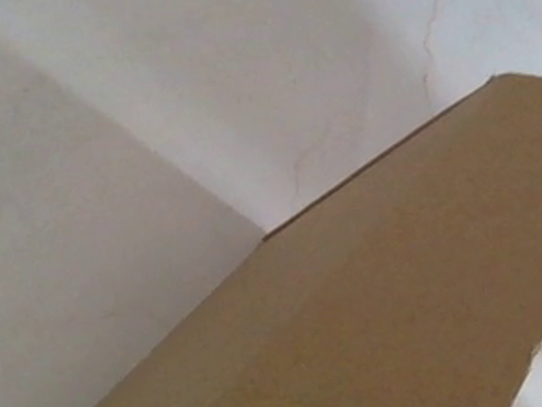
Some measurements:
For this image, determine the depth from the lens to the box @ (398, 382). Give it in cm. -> 12.3
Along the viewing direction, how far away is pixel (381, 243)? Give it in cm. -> 15.6
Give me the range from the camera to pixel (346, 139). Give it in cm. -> 38.3
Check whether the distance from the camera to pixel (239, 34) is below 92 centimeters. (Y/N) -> Y
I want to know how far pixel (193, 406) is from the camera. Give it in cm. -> 13.8
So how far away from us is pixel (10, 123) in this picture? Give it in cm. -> 29.5
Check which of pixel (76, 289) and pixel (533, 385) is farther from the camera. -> pixel (533, 385)
